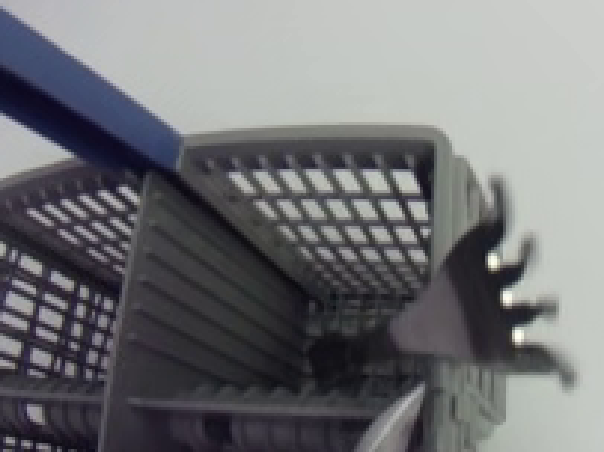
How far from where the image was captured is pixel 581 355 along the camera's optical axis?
0.219 m

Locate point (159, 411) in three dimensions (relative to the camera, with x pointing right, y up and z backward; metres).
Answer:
(-0.037, -0.047, -0.166)

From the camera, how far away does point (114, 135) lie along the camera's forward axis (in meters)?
0.143

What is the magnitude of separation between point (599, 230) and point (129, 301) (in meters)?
0.169

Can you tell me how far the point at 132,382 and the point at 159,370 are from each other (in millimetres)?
11

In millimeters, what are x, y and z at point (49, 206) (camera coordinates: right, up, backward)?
(-80, 7, -205)

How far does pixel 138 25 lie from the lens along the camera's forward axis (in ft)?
1.253

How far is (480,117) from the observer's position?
27.2 cm

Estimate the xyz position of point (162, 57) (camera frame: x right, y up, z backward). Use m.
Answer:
(-0.077, 0.093, -0.360)

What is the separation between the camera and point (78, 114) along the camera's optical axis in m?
0.131

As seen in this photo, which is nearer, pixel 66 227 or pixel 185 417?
pixel 185 417

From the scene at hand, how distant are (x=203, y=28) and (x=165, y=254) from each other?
21.6 cm

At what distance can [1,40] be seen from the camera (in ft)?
0.363

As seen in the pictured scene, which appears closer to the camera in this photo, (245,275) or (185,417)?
(185,417)

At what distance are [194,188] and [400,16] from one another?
0.178 metres

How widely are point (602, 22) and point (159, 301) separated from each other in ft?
0.731

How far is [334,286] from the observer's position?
0.759 feet

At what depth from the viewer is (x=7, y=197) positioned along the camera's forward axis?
0.659 feet

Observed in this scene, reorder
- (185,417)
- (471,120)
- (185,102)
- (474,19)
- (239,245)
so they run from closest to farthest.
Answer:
(185,417) → (239,245) → (471,120) → (474,19) → (185,102)

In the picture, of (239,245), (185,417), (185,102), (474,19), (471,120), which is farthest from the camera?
(185,102)

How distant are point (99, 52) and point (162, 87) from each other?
67 millimetres

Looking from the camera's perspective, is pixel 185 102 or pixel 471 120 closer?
pixel 471 120

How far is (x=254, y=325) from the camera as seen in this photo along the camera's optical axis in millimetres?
210
